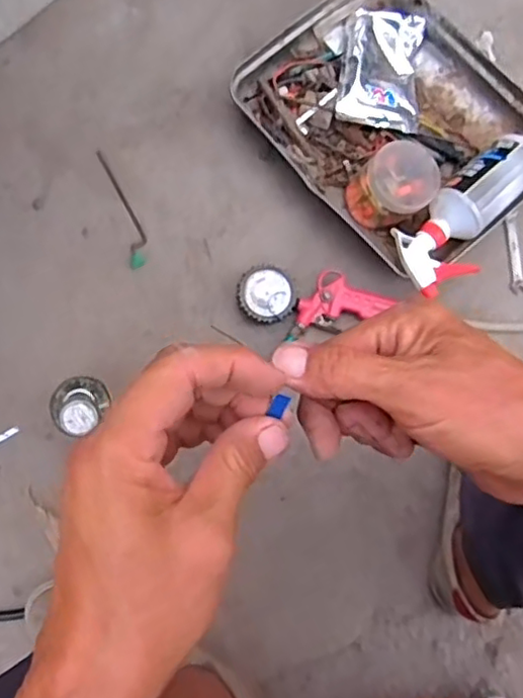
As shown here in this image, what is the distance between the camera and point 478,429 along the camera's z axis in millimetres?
265

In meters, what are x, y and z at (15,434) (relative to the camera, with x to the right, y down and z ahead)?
(-0.291, 0.100, 0.737)

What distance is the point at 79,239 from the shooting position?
0.773 metres

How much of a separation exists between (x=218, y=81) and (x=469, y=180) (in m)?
0.347

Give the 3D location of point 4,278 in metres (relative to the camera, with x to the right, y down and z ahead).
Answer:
(-0.317, -0.088, 0.756)

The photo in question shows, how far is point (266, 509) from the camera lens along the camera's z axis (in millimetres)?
754

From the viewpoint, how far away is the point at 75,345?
0.751 metres

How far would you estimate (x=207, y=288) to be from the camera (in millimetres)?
785

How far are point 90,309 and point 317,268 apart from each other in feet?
0.933

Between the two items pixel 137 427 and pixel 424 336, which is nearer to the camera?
pixel 137 427

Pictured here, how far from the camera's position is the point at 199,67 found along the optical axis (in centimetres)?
82.9

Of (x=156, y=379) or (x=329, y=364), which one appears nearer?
(x=156, y=379)

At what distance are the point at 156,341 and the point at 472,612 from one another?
17.58 inches

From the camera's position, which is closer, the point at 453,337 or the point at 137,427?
the point at 137,427

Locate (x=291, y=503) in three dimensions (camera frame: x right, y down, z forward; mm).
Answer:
(33, 177, 756)

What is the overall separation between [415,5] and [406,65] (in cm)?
7.5

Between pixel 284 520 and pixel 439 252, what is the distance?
0.363 metres

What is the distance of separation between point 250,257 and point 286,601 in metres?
0.406

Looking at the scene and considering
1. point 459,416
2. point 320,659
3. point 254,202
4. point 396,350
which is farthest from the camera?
point 254,202

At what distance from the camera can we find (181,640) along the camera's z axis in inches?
9.23

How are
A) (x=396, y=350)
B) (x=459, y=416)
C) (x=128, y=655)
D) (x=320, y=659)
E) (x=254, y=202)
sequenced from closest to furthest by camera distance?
(x=128, y=655)
(x=459, y=416)
(x=396, y=350)
(x=320, y=659)
(x=254, y=202)

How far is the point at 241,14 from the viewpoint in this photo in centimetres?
84.5

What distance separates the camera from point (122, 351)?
0.763m
